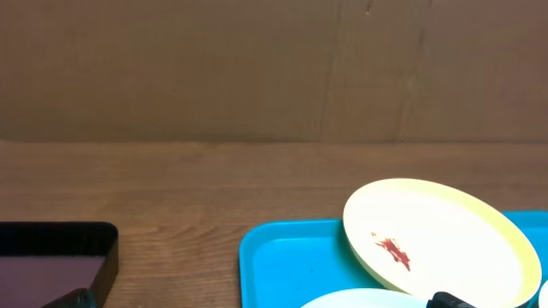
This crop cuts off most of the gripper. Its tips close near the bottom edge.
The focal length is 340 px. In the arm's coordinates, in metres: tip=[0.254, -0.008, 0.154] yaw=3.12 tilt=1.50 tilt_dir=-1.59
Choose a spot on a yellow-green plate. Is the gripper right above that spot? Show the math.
Yellow-green plate: pixel (439, 240)
Going straight down, the gripper lands: below the image
Offset right in the image ~ 0.200 m
Offset up in the image ~ 0.224 m
Image right, in the arm's axes = (cos(yaw), sin(yaw)) = (cos(3.12), sin(3.12)) = (-1.000, 0.022)
Image up, in the arm's axes = (-sin(yaw), cos(yaw)) = (-0.022, -1.000)
Move = offset right * image right + offset up * image up = 0.200 * (-1.000, 0.022) + 0.224 * (-0.022, -1.000) = (-0.205, -0.220) m
Target = tip + move = (0.254, -0.008) + (-0.205, -0.220) = (0.049, -0.228) m
Distance to move = sqrt((-0.205)**2 + (-0.220)**2) = 0.301 m
Lined up (within 0.02 m)? 0.301 >= 0.02, so no
